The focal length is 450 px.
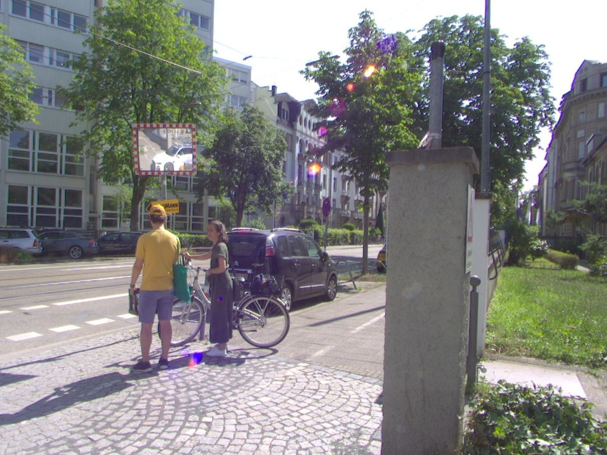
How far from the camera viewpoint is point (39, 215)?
2979 cm

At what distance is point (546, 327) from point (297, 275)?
171 inches

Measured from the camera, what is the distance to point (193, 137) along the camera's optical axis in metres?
6.51

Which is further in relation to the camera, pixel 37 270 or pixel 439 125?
pixel 37 270

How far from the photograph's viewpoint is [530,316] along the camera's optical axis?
7.92 metres

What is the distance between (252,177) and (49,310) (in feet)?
104

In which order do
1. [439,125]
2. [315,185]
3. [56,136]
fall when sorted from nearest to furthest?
[439,125] < [56,136] < [315,185]

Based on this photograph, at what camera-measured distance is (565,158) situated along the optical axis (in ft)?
197

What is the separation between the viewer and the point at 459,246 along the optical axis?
274 cm

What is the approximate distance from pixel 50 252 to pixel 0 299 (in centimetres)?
1416

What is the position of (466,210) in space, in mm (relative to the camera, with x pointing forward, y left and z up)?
(2753, -940, 93)

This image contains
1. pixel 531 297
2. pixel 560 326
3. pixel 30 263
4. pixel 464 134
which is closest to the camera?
pixel 560 326

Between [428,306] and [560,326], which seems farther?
[428,306]

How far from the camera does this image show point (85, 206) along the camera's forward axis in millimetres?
31771

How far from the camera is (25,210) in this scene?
1151 inches

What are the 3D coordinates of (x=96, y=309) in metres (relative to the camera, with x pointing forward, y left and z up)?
(8.39, 4.05, -1.55)

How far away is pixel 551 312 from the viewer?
828 cm

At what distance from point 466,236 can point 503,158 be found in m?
26.9

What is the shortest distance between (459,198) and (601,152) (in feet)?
123

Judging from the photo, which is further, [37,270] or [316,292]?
[37,270]

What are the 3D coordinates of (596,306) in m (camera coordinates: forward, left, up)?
(9.21, -5.50, -1.45)

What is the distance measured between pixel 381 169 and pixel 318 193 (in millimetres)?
53592

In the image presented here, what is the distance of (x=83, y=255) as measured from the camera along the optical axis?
75.8 feet
